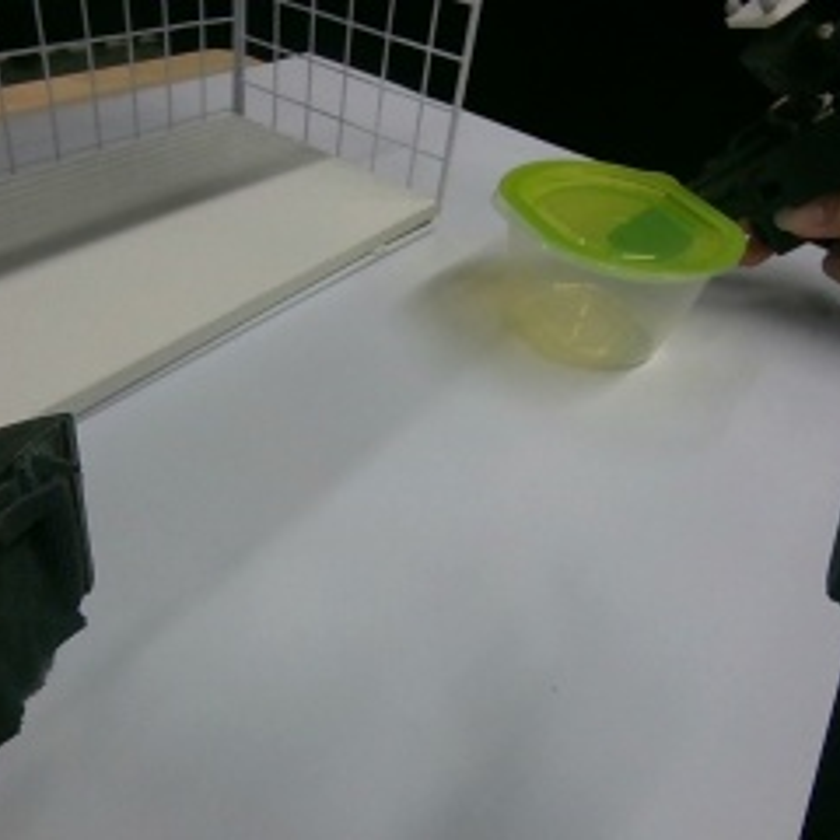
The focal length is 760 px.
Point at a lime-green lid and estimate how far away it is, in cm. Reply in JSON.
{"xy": [614, 215], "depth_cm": 36.3}
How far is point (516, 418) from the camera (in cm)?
30.9
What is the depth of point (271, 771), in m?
0.188
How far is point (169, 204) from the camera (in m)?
0.372
